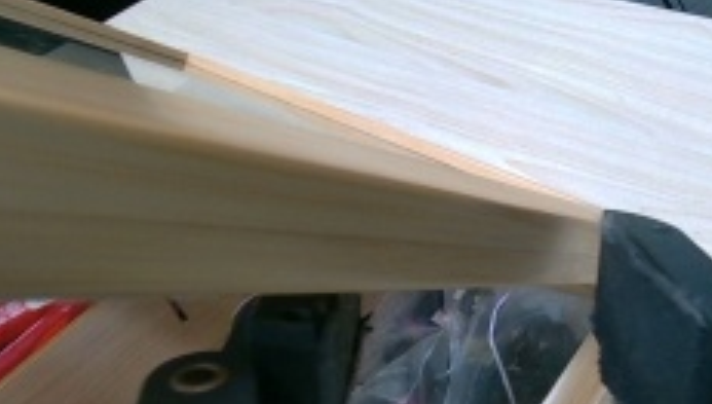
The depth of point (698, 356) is 7 cm.
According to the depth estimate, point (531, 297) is 19 cm from the camera.
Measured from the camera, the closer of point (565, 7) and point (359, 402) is point (359, 402).
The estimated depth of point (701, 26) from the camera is 39 cm.
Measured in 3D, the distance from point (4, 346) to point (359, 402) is 12 cm.
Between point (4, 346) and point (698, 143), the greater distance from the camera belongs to point (698, 143).
